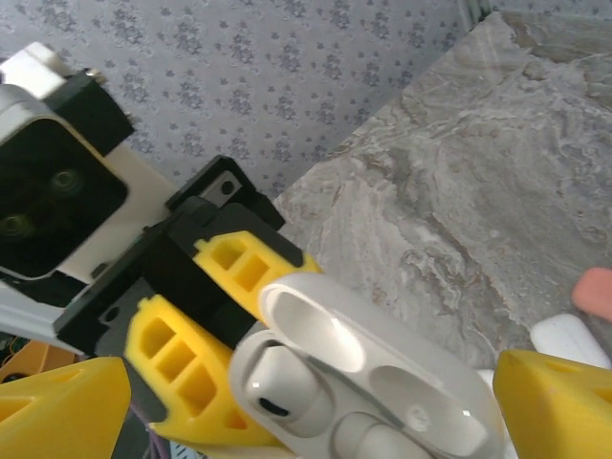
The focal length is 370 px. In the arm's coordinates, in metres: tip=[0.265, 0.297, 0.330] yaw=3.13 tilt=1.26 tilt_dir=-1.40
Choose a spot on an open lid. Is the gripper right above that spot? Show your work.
Open lid: pixel (382, 359)
Spot straight below the gripper: (311, 371)
Error right in the image ≈ 0.022 m
Error up in the image ≈ -0.005 m (as if seen from straight overhead; perspective puts the point's pixel above the landing spot)
Image right, in the arm's axes = (cos(yaw), sin(yaw)) = (cos(3.13), sin(3.13)) = (-1.000, 0.012)
Image up, in the arm's axes = (-sin(yaw), cos(yaw)) = (-0.012, -1.000)
Move = error right × image right + error up × image up = 0.022 × (-1.000, 0.012) + (-0.005) × (-0.012, -1.000) = (-0.022, 0.005) m
Target = tip + move = (0.265, 0.297) + (-0.022, 0.005) = (0.243, 0.302) m
Distance to move = √((-0.022)² + 0.005²) = 0.023 m
Lined up (within 0.02 m)? 0.023 ≥ 0.02, so no
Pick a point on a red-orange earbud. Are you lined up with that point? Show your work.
Red-orange earbud: pixel (595, 292)
Spot straight below the gripper: (311, 371)
Error right in the image ≈ 0.125 m
Error up in the image ≈ 0.146 m
Image right, in the arm's axes = (cos(yaw), sin(yaw)) = (cos(3.13), sin(3.13)) = (-1.000, 0.012)
Image up, in the arm's axes = (-sin(yaw), cos(yaw)) = (-0.012, -1.000)
Move = error right × image right + error up × image up = 0.125 × (-1.000, 0.012) + 0.146 × (-0.012, -1.000) = (-0.127, -0.144) m
Target = tip + move = (0.265, 0.297) + (-0.127, -0.144) = (0.138, 0.153) m
Distance to move = √((-0.127)² + (-0.144)²) = 0.192 m
Lined up (within 0.02 m)? 0.192 ≥ 0.02, so no
